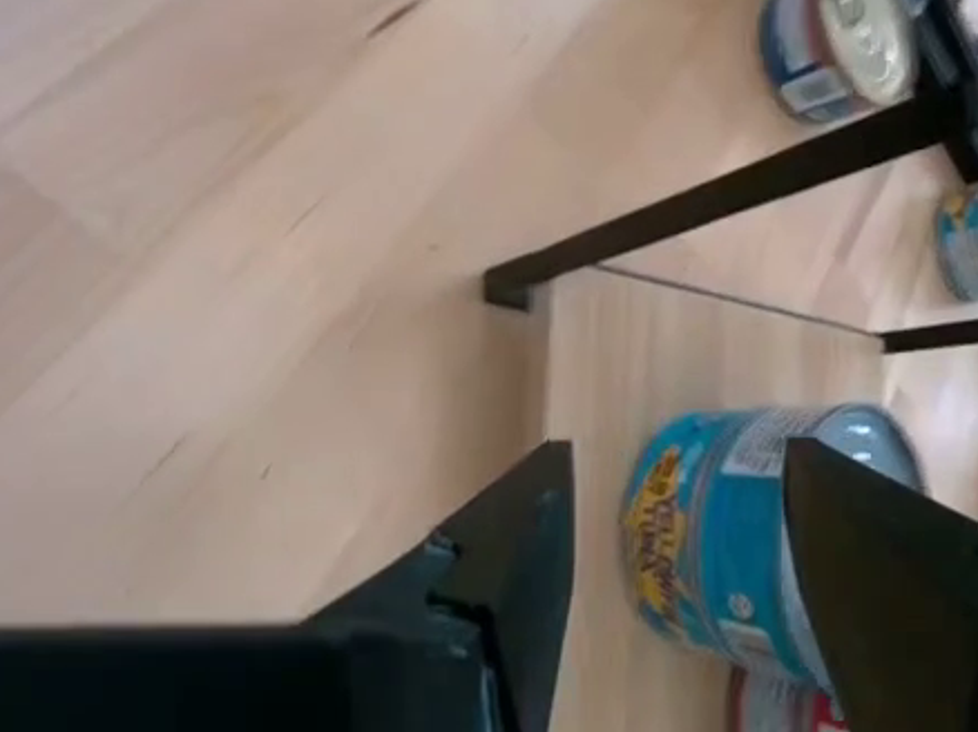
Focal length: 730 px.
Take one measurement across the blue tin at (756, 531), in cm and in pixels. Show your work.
Real size ≈ 7.9 cm
Endpoints: (708, 651), (806, 409)
Size in pixels = √((806 − 708)² + (651 − 409)²) = 261 px
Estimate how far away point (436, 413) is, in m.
0.25
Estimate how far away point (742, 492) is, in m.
0.20
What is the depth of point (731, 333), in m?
0.28
